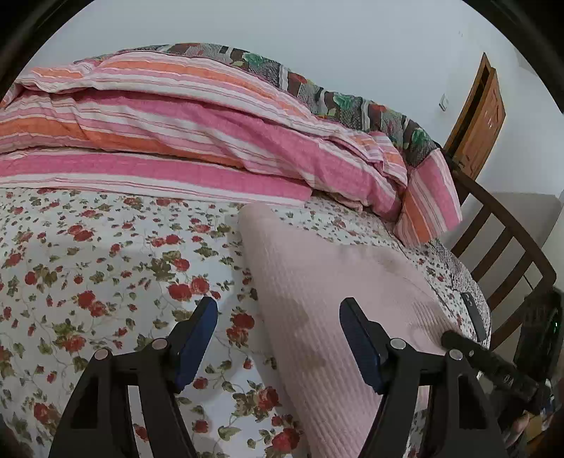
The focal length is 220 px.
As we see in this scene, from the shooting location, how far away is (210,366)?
13.8 centimetres

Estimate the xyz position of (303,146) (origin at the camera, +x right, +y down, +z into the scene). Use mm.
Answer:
(48, -194, 394)

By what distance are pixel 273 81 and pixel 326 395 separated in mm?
562

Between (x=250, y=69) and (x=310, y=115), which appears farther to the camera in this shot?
(x=310, y=115)

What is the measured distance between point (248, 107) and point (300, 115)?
5.22 inches

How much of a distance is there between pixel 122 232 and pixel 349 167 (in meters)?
0.458

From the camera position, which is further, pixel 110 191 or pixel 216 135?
pixel 216 135

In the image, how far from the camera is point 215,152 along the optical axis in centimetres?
35.6

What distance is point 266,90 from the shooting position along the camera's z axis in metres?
0.366

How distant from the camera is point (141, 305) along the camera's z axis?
155 millimetres

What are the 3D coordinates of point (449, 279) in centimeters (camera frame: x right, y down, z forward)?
(47.2, 9.4, 46.0)

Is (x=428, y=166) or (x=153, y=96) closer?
(x=153, y=96)

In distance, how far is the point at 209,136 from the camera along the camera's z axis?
12.94 inches

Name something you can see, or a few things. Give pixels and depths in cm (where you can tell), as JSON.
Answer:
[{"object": "pale pink knit garment", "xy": [327, 302]}, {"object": "floral bedsheet", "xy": [105, 267], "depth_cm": 16.3}, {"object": "dark wooden bed rail", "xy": [508, 240]}, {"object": "wooden door", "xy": [479, 112]}]

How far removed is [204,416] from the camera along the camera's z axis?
0.105m

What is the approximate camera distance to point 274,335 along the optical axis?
16.7 centimetres

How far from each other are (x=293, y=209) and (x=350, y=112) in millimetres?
377

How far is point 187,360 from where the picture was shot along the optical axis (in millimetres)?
72
